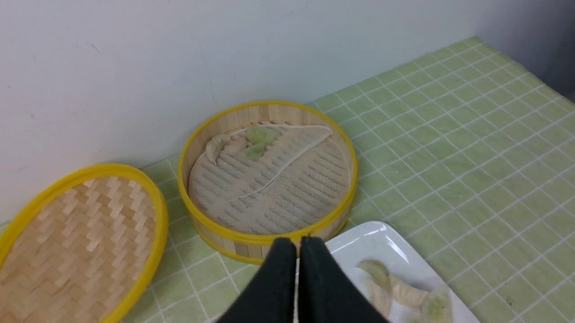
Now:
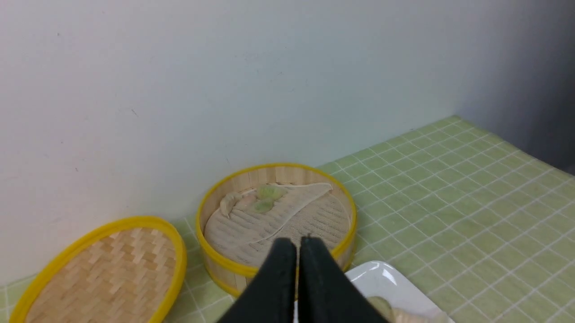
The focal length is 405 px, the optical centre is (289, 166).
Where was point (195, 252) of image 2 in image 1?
[179, 202]
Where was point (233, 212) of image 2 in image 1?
[221, 158]
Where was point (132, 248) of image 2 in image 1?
[108, 200]
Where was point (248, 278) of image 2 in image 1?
[236, 242]
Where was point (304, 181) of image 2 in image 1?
[301, 121]
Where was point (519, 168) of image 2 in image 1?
[542, 107]
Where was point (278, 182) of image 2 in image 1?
[272, 120]
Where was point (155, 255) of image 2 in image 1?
[134, 212]
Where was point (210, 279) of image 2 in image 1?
[196, 233]
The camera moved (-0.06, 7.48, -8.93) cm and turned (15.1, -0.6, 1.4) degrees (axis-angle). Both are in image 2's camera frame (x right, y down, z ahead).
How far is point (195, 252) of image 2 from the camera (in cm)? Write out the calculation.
Same point in image 1: (179, 202)
Lens distortion: small
Without the rotation = (179, 202) rotated by (-15.1, 0.6, -1.4) degrees = (179, 317)
Parallax in y = 317 − 252 = 65 px
Pixels from centre = 317 − 166 = 151 px
Depth = (focal length × move down − pixels from centre × move ahead) / parallax = (405 × 7.48 − 151 × (-8.93)) / 65 = (3029.4 − (-1348.43)) / 65 = 4377.83 / 65 = 67.4 cm
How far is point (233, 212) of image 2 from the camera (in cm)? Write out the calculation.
Same point in image 1: (221, 158)
Lens distortion: small
Without the rotation = (221, 158) rotated by (-15.1, 0.6, -1.4) degrees = (225, 268)
Parallax in y = 268 − 212 = 56 px
Pixels from centre = 268 − 166 = 102 px
Depth = (focal length × move down − pixels from centre × move ahead) / parallax = (405 × 7.48 − 102 × (-8.93)) / 56 = (3029.4 − (-910.86)) / 56 = 3940.26 / 56 = 70.4 cm
